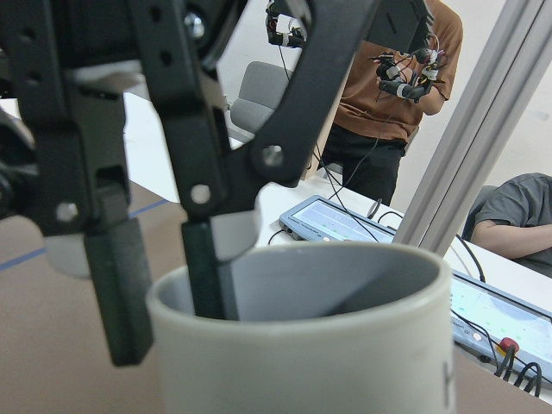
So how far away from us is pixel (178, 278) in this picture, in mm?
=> 128 mm.
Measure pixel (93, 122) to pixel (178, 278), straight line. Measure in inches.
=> 2.1 in.
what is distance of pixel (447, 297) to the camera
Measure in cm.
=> 10.0 cm.
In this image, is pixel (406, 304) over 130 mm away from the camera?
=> Nope.
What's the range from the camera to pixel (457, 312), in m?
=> 0.761 m.
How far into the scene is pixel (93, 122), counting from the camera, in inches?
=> 4.3 in.
